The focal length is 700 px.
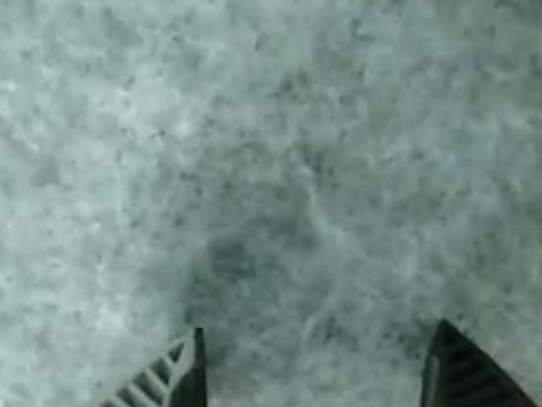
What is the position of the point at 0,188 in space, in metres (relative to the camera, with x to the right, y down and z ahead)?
(-0.039, -0.002, 0.104)

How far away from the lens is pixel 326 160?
0.340 feet

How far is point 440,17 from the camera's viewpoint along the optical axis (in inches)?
3.92

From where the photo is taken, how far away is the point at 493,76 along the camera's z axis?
10.2 centimetres

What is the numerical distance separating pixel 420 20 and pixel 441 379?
5.1 centimetres

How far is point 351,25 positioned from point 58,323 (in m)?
0.06

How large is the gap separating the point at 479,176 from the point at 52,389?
0.245 feet

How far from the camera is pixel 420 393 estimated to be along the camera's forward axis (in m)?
0.11

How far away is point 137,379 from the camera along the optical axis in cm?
10.1

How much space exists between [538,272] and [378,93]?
38mm

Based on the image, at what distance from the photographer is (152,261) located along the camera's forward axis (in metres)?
0.11

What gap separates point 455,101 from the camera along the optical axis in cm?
10.2

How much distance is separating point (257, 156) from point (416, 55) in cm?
2.7

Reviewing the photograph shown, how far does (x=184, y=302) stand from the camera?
0.358 ft

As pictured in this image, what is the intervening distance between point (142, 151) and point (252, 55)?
21mm

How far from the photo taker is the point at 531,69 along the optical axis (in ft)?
0.33

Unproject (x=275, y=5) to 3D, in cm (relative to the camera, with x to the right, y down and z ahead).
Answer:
(0.1, -2.7, 9.8)

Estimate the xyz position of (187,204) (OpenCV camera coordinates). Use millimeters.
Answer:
(-12, 0, 105)
